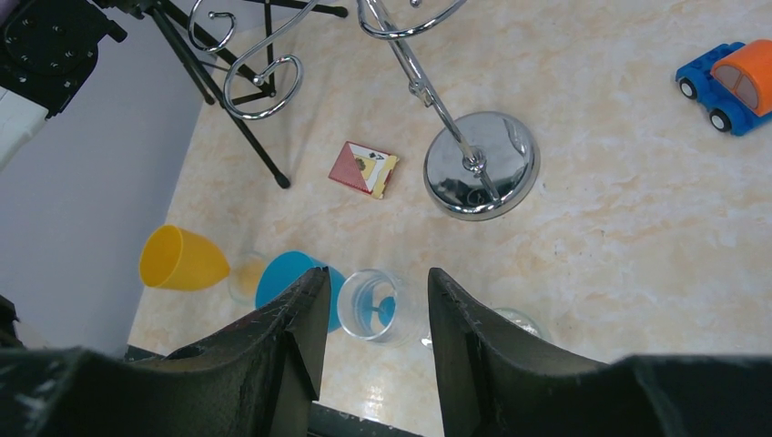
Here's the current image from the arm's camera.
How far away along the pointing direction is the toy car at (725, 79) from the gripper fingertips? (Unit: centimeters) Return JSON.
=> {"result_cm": 26.2}
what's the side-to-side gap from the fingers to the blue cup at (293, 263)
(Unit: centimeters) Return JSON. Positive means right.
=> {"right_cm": -9.0}
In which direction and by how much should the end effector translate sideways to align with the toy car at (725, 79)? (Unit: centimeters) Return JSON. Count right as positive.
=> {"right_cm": 32.9}
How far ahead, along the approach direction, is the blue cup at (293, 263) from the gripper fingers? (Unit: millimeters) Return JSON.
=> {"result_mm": 147}
